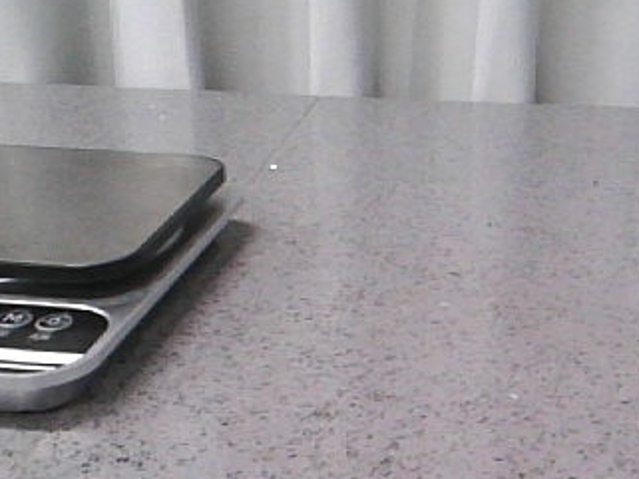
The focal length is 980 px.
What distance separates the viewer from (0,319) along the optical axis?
35.0 cm

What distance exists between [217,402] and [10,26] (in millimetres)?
574

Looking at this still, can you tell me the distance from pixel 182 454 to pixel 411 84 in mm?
534

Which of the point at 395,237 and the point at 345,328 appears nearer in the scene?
the point at 345,328

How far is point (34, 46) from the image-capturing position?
0.828 meters

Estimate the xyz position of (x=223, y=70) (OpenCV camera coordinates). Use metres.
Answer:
(-0.076, -0.136, 0.816)

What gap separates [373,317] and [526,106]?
1.337 feet

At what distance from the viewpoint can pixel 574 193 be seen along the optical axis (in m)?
0.547

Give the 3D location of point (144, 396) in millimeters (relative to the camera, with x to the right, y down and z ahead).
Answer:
(-59, 54, 340)

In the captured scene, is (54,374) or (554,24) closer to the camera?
(54,374)

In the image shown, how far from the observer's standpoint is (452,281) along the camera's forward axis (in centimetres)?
42.9

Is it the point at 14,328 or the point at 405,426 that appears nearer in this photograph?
the point at 405,426

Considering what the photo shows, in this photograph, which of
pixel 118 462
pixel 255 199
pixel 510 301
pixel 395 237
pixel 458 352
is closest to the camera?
pixel 118 462

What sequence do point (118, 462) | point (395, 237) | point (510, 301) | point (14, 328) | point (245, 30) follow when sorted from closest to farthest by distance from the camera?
point (118, 462), point (14, 328), point (510, 301), point (395, 237), point (245, 30)

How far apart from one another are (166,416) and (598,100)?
0.543 m

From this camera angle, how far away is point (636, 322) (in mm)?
385

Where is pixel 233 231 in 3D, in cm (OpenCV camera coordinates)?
(-4.2, -0.4, 49.3)

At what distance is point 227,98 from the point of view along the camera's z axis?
0.783 m

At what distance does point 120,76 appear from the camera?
827mm

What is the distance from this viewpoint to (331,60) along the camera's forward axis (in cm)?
78.4

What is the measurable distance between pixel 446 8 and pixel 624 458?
1.748ft

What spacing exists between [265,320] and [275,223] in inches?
4.65

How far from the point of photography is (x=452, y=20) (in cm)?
76.8
